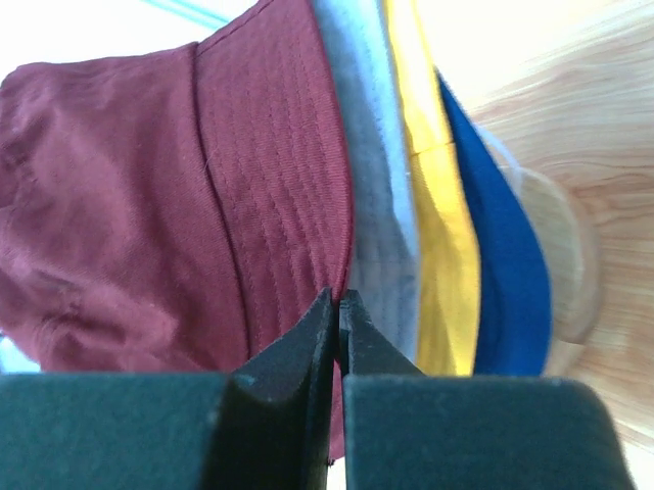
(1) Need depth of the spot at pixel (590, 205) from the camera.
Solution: 0.239 m
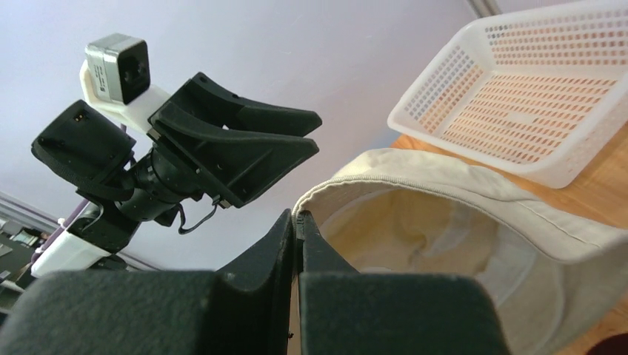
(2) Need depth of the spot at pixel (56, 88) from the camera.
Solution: 0.628 m
